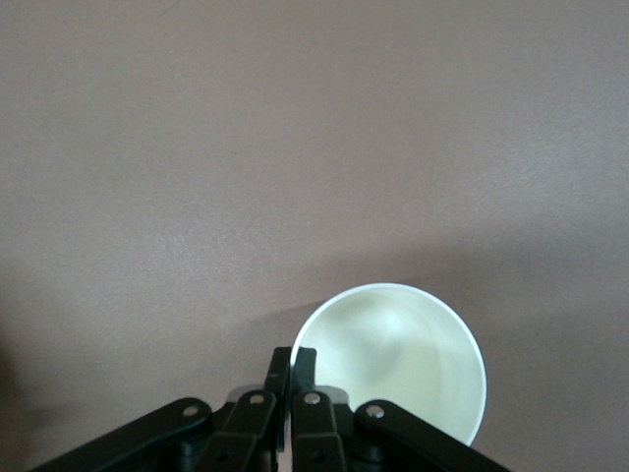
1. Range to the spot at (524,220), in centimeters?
22.4 centimeters
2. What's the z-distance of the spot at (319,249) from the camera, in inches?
9.1 inches
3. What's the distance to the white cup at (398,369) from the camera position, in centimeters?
21.6 centimeters
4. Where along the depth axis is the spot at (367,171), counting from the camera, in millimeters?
231 millimeters
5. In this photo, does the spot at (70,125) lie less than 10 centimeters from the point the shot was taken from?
No
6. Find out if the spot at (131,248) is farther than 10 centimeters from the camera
Yes
